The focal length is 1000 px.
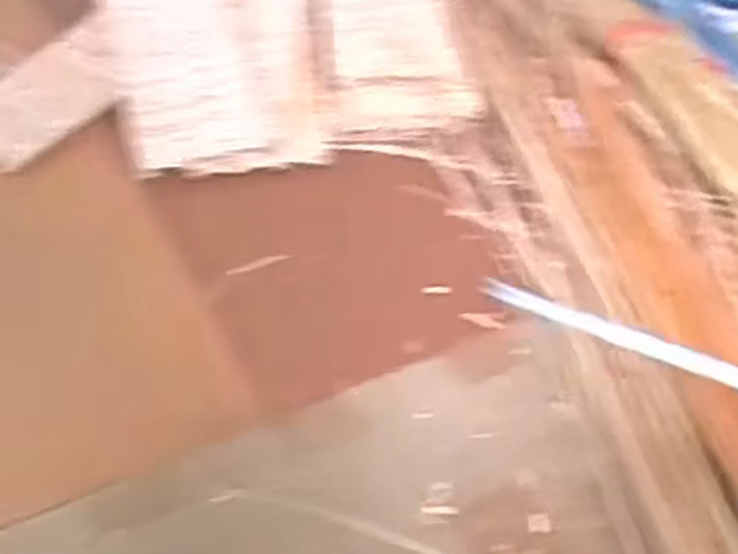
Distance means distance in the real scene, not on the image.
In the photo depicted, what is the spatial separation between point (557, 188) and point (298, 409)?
17.42 inches

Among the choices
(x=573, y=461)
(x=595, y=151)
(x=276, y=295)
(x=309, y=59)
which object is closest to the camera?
(x=573, y=461)

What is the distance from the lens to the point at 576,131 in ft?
4.20

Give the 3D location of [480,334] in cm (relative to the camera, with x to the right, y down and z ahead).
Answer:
(12.0, 6.2, 106.6)

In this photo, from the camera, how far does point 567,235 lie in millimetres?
1151

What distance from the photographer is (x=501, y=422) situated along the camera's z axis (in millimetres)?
1002

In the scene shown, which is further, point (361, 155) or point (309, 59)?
point (309, 59)

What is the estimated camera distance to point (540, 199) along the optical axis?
1202 mm

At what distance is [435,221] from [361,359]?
24.2 cm

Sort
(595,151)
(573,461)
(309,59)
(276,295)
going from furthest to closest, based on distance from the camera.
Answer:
(309,59)
(595,151)
(276,295)
(573,461)

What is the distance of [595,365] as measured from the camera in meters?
1.02

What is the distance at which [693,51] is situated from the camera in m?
1.32

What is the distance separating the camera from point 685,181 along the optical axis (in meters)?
1.18

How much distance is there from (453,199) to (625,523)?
474mm

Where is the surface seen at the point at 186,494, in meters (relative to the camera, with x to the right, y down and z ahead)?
(-0.167, 0.200, 0.920)

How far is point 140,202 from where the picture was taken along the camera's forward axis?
1.22 metres

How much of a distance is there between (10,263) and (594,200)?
2.222ft

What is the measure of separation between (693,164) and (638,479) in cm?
43.4

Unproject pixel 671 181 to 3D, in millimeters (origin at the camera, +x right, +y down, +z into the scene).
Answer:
(361, -114, 1183)

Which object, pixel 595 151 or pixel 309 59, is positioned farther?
pixel 309 59

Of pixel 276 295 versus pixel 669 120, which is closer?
pixel 276 295

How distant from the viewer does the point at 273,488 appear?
35.73 inches

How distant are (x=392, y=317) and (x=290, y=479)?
0.768 feet
